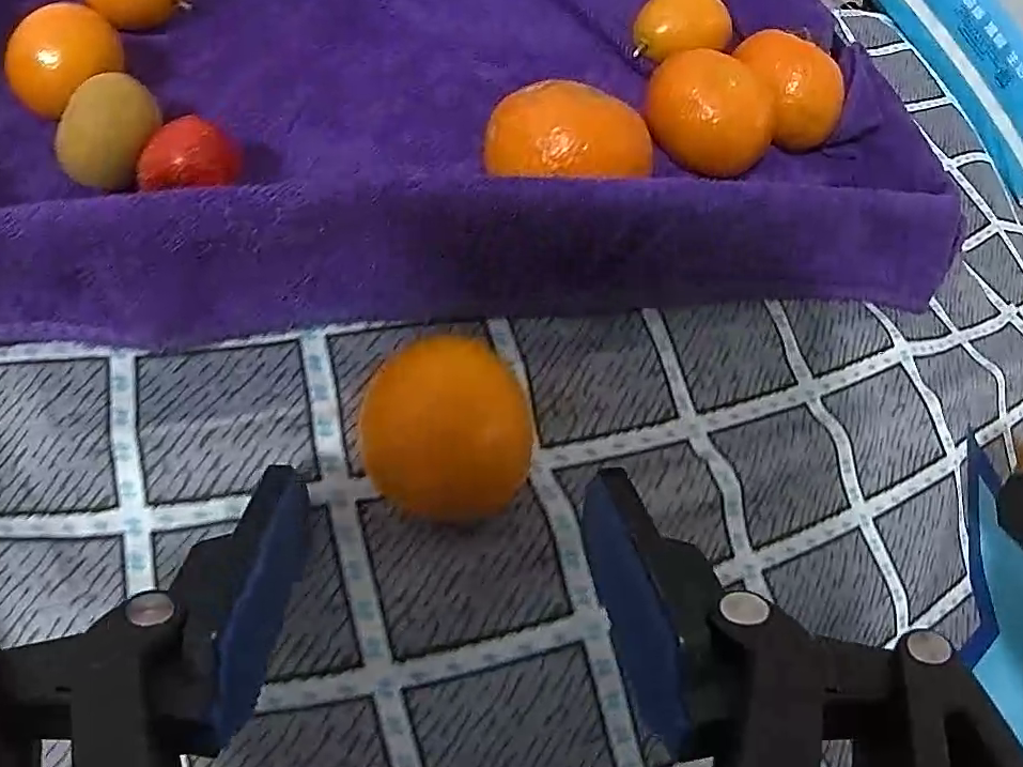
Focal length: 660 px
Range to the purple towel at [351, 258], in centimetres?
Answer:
Approx. 12.9cm.
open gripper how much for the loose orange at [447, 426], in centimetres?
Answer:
Approx. 3.2cm.
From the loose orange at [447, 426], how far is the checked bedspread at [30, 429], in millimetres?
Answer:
Approx. 88mm.
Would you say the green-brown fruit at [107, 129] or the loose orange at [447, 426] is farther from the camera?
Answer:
The green-brown fruit.
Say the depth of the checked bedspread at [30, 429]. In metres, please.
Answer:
Approx. 0.117m.
